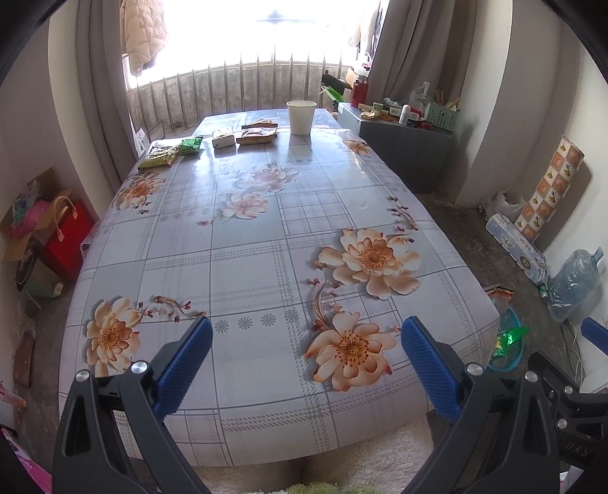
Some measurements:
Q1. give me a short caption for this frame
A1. A gripper reaches over a table with a floral cover in front of a bright window.

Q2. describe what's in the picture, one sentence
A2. A long table with a flower-patterned cover holds a few packets and a white cup at its far end, with a barred window behind it and clutter on the floor at both sides.

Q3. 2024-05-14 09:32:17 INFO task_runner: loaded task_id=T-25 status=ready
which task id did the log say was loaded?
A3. The log shows task id T-25 was loaded.

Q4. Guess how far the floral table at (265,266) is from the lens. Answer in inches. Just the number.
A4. 11.0

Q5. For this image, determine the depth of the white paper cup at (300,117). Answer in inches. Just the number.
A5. 19.9

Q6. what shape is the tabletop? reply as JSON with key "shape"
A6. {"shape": "rectangular with rounded corners"}

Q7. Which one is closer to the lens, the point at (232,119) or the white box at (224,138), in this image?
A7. white box at (224,138)

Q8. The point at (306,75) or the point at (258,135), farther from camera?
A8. point at (306,75)

